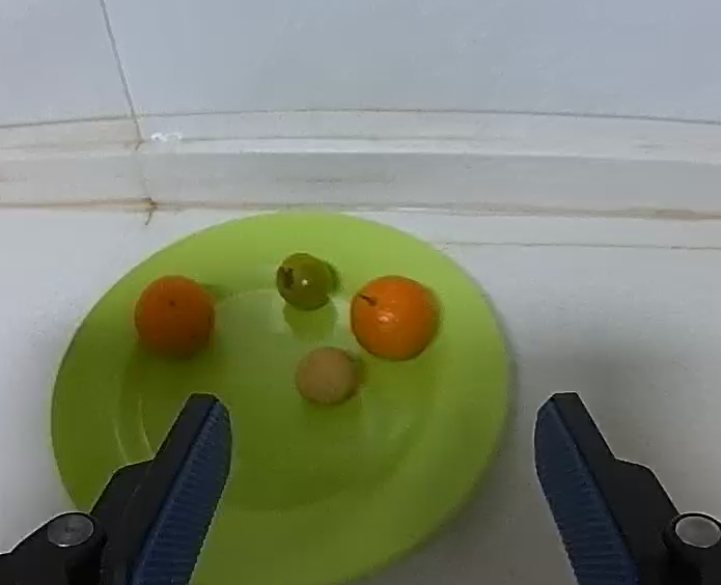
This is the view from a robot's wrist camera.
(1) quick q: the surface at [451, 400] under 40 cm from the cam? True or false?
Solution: True.
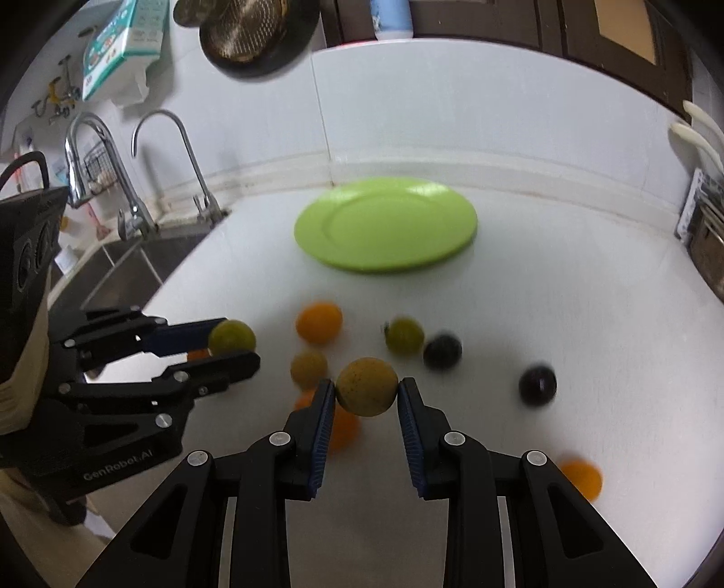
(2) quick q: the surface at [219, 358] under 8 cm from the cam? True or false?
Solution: False.
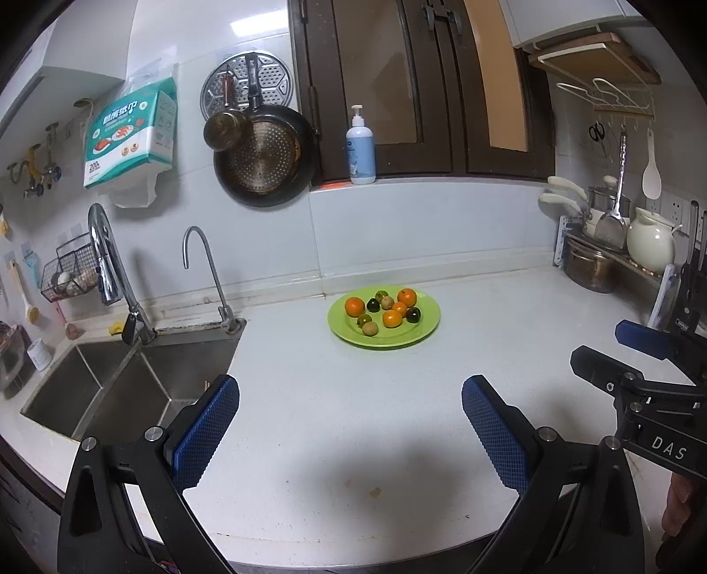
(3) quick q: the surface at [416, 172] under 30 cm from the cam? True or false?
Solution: False.
